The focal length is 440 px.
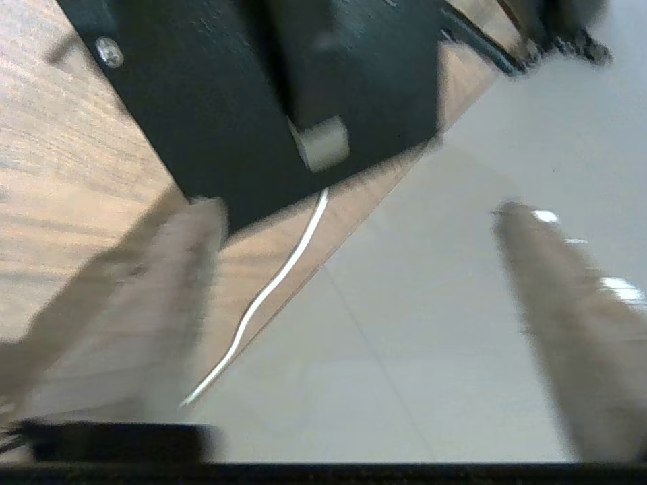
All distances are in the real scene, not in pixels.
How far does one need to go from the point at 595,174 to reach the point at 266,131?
318 millimetres

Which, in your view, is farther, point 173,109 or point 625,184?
point 625,184

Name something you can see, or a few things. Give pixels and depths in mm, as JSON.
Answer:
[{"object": "case", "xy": [217, 101], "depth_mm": 211}]

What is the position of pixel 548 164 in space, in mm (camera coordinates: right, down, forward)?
(218, -76, 422)

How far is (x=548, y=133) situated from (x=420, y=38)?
0.857 feet

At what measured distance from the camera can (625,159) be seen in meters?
0.38

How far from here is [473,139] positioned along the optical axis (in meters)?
0.48

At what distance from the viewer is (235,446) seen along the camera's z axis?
0.65m

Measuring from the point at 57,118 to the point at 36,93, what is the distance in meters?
0.02

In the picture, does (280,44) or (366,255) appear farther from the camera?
(366,255)

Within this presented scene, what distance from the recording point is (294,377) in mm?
596

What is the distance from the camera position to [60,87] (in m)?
0.32

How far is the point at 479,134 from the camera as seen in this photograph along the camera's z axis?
481 mm

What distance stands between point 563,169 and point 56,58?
430 mm

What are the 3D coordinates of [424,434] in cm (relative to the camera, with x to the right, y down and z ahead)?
(10.7, 20.3, 45.8)

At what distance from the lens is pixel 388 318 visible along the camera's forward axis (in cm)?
51.3

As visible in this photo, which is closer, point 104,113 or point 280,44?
point 280,44

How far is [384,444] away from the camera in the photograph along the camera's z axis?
48.7 centimetres
